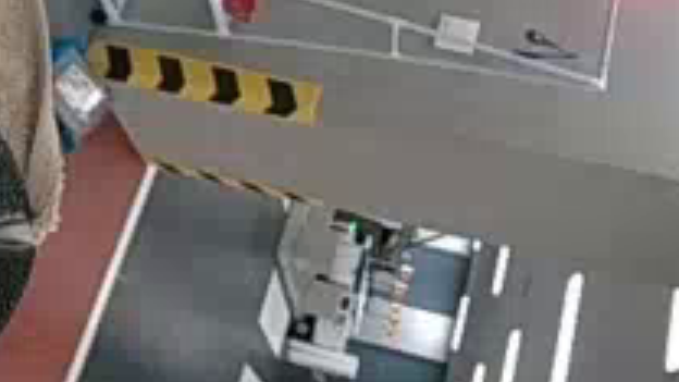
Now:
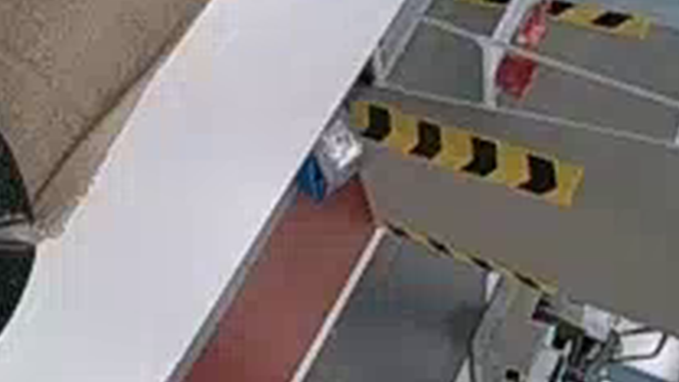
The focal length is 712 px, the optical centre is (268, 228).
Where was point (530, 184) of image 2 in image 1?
[274, 108]
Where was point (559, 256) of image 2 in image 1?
[316, 171]
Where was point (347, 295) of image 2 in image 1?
[130, 237]
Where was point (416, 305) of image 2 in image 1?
[209, 231]
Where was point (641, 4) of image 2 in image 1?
out of view
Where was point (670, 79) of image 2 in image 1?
out of view
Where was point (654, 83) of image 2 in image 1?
out of view
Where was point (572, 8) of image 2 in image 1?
out of view
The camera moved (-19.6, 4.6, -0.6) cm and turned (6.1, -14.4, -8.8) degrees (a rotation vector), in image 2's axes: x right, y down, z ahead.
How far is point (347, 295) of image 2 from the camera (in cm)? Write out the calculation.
Match in image 1: (130, 237)
Lens distortion: small
Without the rotation = (130, 237) rotated by (-6.1, 14.4, 8.8) degrees = (304, 305)
Parallax in x = 304 - 347 = -43 px
Pixels from centre = 304 - 268 = 36 px
Depth = (focal length * move right - pixels from centre * move ahead) / parallax = (712 * (-19.6) - 36 * (-0.6)) / (-43) = (-13955.2 - (-21.6)) / (-43) = -13933.6 / (-43) = 324.0 cm
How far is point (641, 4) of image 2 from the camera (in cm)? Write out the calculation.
Match in image 1: out of view, so can't triangulate
Depth by eye ≈ 233.9 cm
